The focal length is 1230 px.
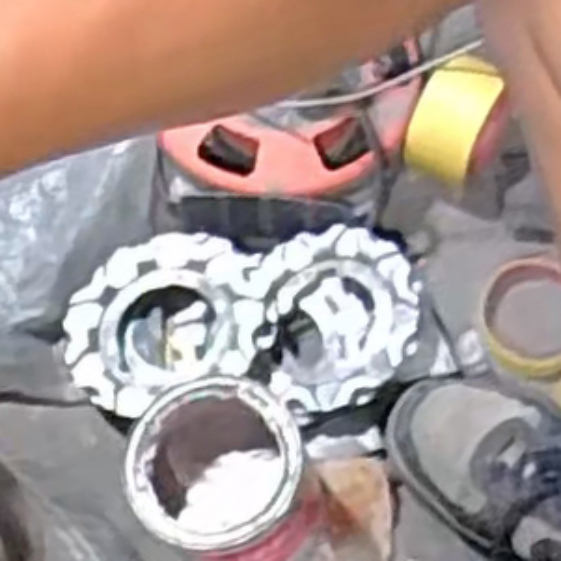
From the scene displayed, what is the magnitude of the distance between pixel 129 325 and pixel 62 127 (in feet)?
1.643

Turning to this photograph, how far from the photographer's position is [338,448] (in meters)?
0.841

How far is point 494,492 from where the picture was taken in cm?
76.5

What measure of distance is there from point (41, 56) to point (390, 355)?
0.487 m

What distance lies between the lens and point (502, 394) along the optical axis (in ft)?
2.722

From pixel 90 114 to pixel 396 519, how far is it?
498 mm

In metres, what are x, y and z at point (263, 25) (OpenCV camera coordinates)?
(-0.005, -0.080, 0.390)

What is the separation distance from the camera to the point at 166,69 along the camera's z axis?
390mm

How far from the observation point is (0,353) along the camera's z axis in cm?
86.4

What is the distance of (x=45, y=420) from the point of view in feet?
2.873

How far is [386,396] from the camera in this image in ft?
2.784

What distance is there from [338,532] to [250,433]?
0.094 m

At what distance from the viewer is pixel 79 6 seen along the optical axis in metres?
0.379

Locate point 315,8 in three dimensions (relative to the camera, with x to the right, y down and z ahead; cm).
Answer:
(1.1, -8.6, 39.0)

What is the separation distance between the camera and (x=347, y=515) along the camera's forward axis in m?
0.821

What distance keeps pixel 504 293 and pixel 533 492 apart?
0.184 metres

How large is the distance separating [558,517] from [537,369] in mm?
150

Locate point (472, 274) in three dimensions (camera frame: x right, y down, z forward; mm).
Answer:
(142, -4, 904)
